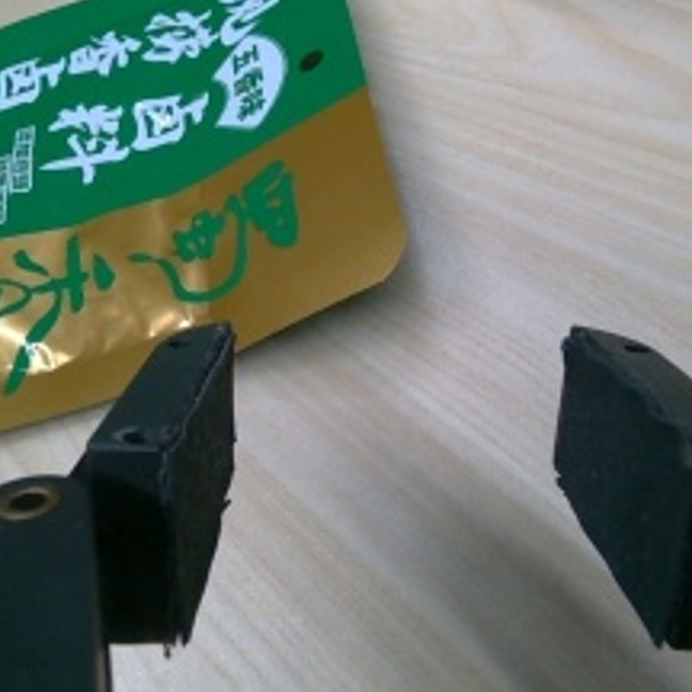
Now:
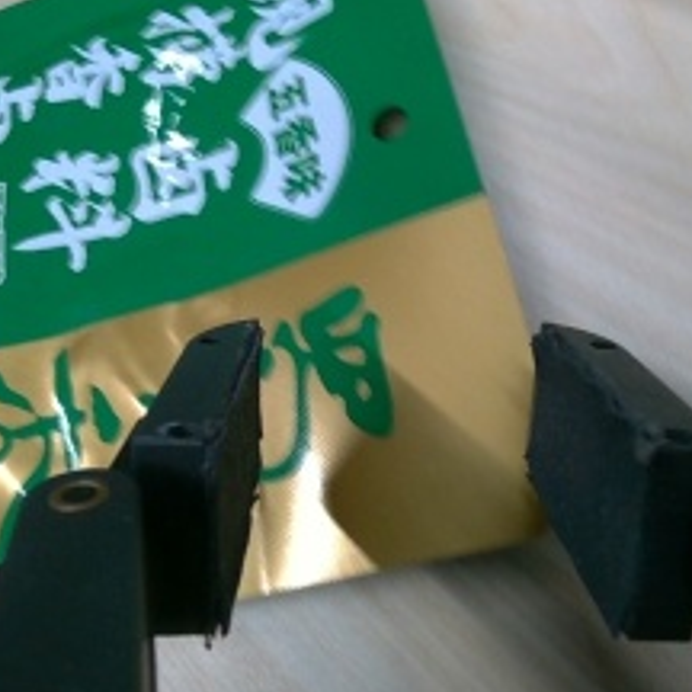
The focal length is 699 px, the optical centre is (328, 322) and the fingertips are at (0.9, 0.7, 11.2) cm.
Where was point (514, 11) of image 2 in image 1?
[412, 8]
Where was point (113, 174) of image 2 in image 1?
[118, 119]
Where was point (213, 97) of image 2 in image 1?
[193, 67]
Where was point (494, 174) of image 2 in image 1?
[391, 105]
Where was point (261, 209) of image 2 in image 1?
[222, 130]
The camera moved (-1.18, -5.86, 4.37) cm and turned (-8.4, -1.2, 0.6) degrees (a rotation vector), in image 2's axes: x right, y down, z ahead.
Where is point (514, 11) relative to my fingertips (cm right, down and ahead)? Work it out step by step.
Same point in image 1: (412, 8)
Lens distortion: small
Corrected for the turn = (412, 8) rotated by (8.4, 1.2, -0.6) degrees = (430, -127)
Parallax in y = -127 - 11 = -138 px
Pixels from centre = -127 - 322 = -449 px
Depth = (focal length × move down - pixels from centre × move ahead) / parallax = (699 × (-5.86) - (-449) × 4.37) / (-138) = (-4096.14 - (-1962.13)) / (-138) = -2134.01 / (-138) = 15.5 cm
Right of the camera = (x - centre x) × depth / focal length = (514 - 328) × 15.5 / 699 = 4.1 cm
Down from the camera = (y - centre y) × depth / focal length = (11 - 322) × 15.5 / 699 = -6.9 cm
Offset = (right, down, depth) - fingertips = (4.1, -6.9, 15.5) - (0.9, 0.7, 11.2) = (3.2, -7.6, 4.3) cm
If I closed now, would that point be between the fingertips? no
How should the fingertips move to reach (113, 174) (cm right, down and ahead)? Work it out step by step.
Same point in image 1: (118, 119)
Lens distortion: small
Corrected for the turn = (118, 119) rotated by (8.4, 1.2, -0.6) degrees = (120, 6)
Parallax in y = 6 - 174 = -168 px
Pixels from centre = 6 - 322 = -316 px
Depth = (focal length × move down - pixels from centre × move ahead) / parallax = (699 × (-5.86) - (-316) × 4.37) / (-168) = (-4096.14 - (-1380.92)) / (-168) = -2715.22 / (-168) = 16.2 cm
Right of the camera = (x - centre x) × depth / focal length = (113 - 328) × 16.2 / 699 = -5.0 cm
Down from the camera = (y - centre y) × depth / focal length = (174 - 322) × 16.2 / 699 = -3.4 cm
Offset = (right, down, depth) - fingertips = (-5.0, -3.4, 16.2) - (0.9, 0.7, 11.2) = (-5.9, -4.1, 5.0) cm
If I closed now, would that point be between the fingertips? no
